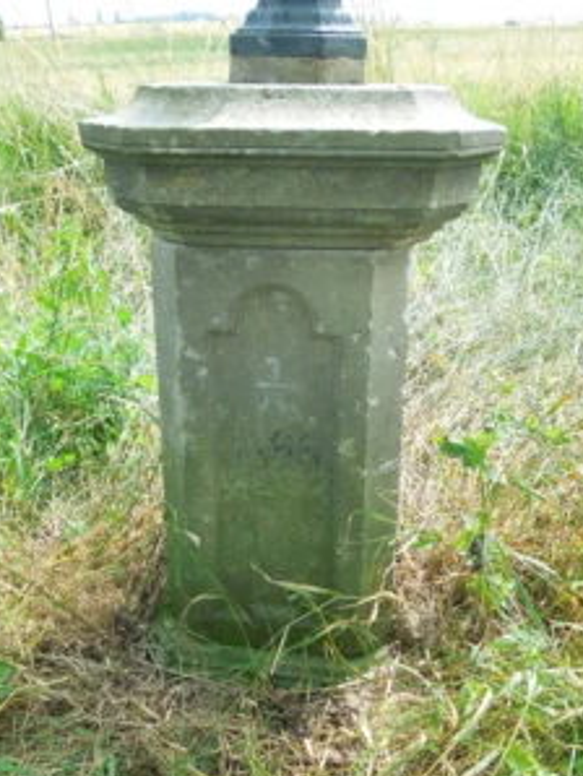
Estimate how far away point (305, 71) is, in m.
1.301
